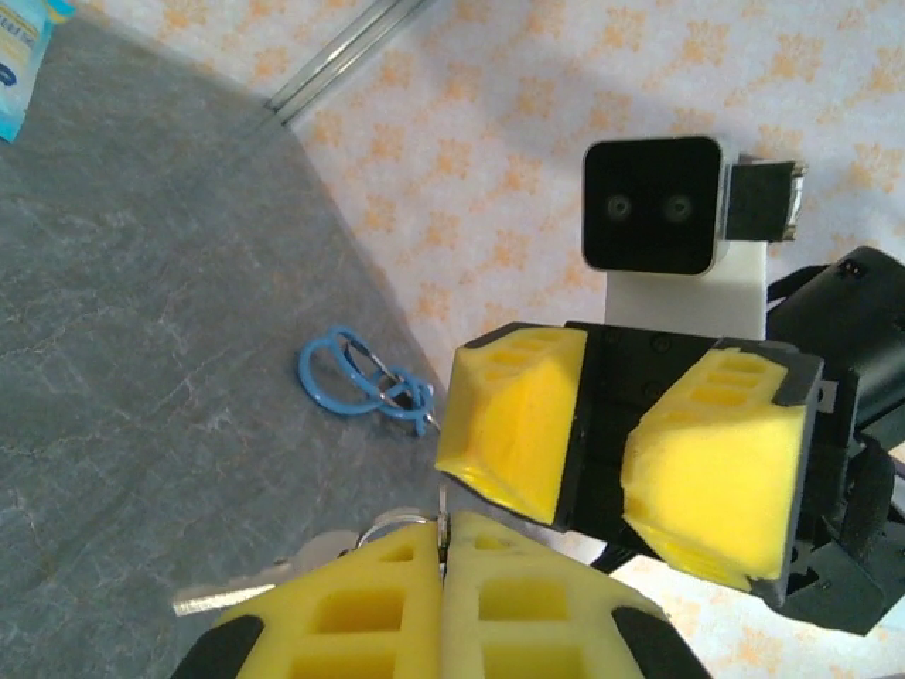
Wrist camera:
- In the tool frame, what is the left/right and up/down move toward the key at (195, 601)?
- I'd say 13 centimeters to the left and 16 centimeters down.
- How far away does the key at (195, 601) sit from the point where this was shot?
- 27 centimeters from the camera.
